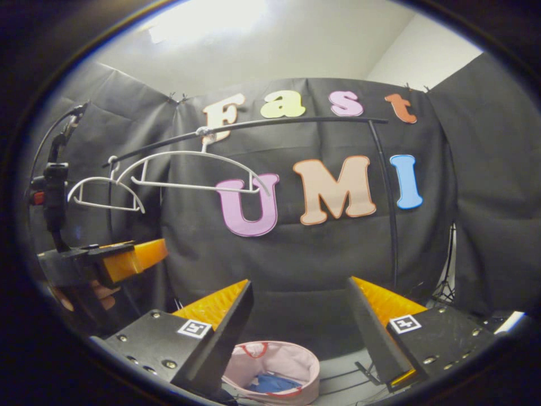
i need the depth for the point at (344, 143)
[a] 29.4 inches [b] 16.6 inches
a
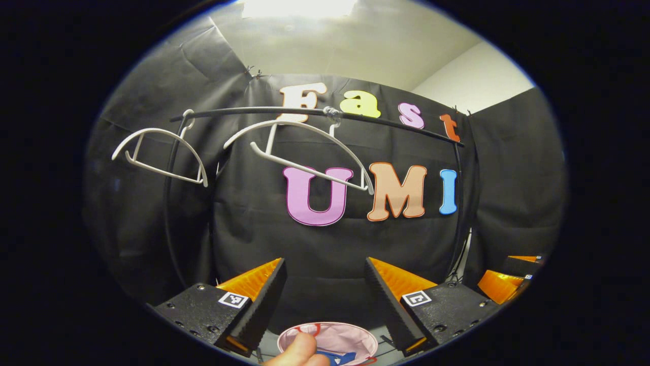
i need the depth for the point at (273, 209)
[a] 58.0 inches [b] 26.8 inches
b
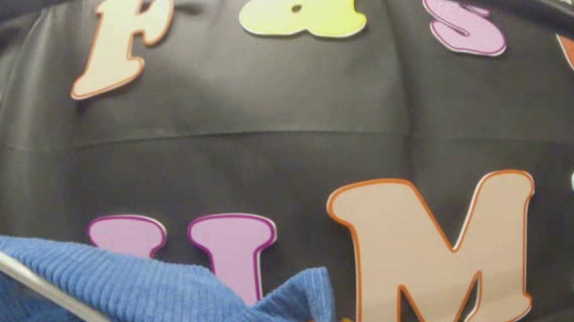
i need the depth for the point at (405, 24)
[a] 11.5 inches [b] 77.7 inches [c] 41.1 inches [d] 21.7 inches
d
